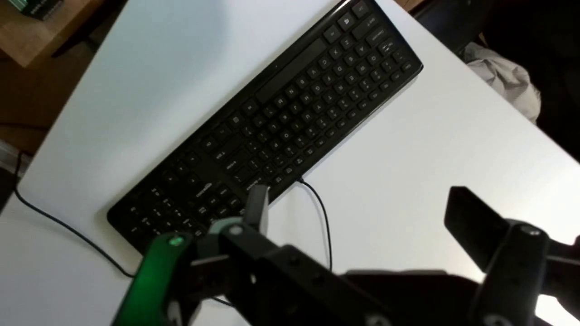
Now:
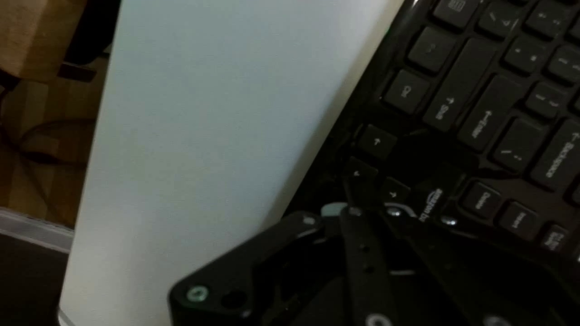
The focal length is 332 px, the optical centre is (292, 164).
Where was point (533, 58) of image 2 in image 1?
[254, 148]
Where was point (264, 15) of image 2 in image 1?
[162, 90]
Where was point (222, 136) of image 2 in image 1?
[128, 134]
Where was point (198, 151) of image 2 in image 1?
[114, 137]
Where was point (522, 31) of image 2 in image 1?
[254, 137]
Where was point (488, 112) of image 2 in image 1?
[234, 161]
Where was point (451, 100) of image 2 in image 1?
[223, 153]
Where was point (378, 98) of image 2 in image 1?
[198, 142]
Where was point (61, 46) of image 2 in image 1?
[50, 55]
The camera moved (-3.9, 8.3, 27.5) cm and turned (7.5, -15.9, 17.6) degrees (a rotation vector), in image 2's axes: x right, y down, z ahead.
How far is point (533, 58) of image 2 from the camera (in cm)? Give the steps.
Same point in image 1: (254, 148)
Lens distortion: small
With the camera's turn undone = (254, 148) rotated by (-7.5, 15.9, -17.6) degrees = (349, 189)
Disparity in x = 349 - 533 = -184 px
Pixels from centre = 349 - 292 = 57 px
Depth = (focal length · move right - pixels from centre · move ahead) / disparity = (332 · (-3.9) - 57 · 27.5) / (-184) = (-1294.8 - 1567.5) / (-184) = -2862.3 / (-184) = 15.6 cm
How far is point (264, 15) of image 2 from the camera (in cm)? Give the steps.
Same point in image 1: (162, 90)
Lens distortion: small
With the camera's turn undone = (162, 90) rotated by (-7.5, 15.9, -17.6) degrees = (252, 163)
Disparity in y = 163 - 15 = 148 px
Pixels from centre = 163 - 164 = -1 px
Depth = (focal length · move down - pixels from centre · move ahead) / disparity = (332 · 8.3 - (-1) · 27.5) / 148 = (2755.6 - (-27.5)) / 148 = 2783.1 / 148 = 18.8 cm
